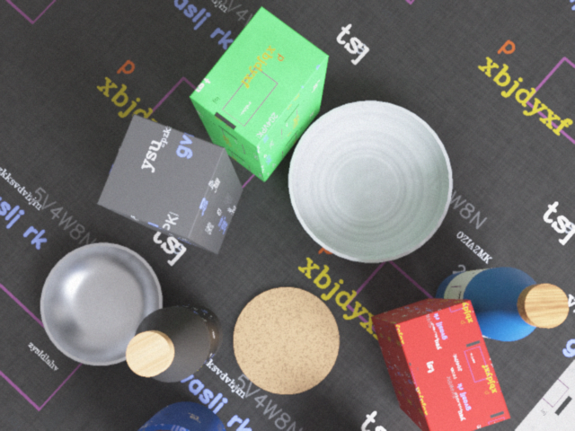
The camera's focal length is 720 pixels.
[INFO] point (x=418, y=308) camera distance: 0.636 m
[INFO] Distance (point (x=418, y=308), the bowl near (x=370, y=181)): 0.154 m
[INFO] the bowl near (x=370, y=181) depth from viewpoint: 0.734 m
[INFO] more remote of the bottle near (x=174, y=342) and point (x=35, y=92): point (x=35, y=92)
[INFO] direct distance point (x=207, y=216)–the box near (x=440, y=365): 0.213 m
